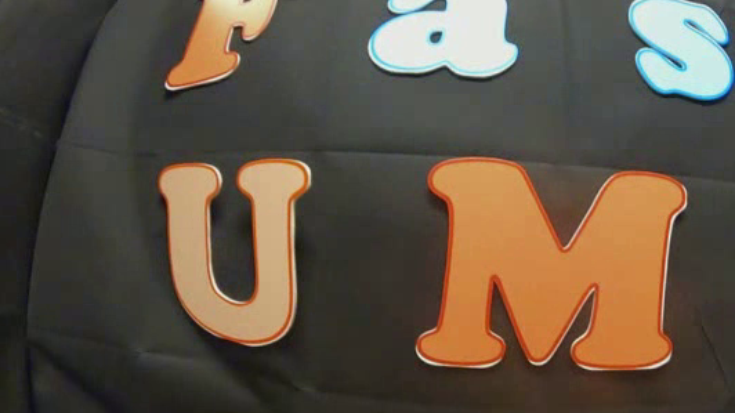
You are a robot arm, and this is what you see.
| 3D distance between pixel (449, 123) and pixel (616, 76) (centimeters) | 29.9 |
| pixel (173, 69) → pixel (672, 245) length (centimeters) | 104.8 |
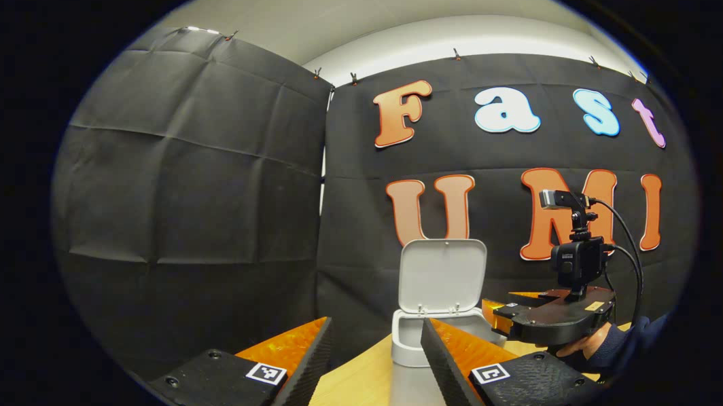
| 3D distance between the bin located at (414, 375) and the lid located at (442, 275) (centimeters) | 29.5 |
| pixel (375, 309) → pixel (380, 297) length (centimeters) | 8.7 |
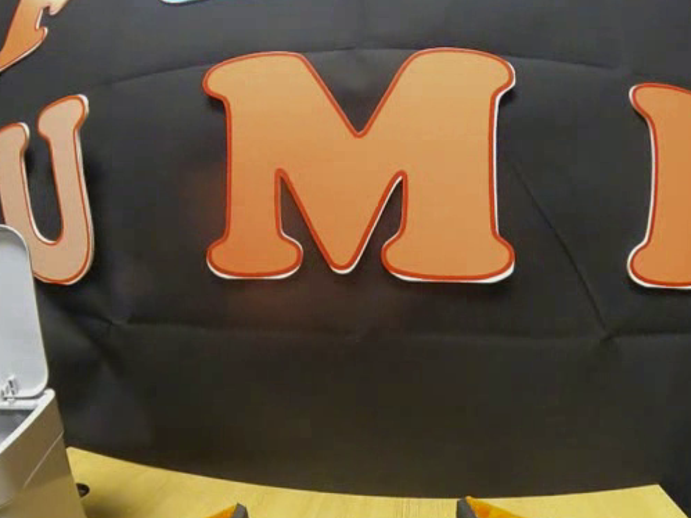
| 3D distance between pixel (609, 328) and pixel (280, 71) (centimeters) | 52.8 |
| pixel (200, 495) → pixel (274, 490) length (centimeters) | 11.6 |
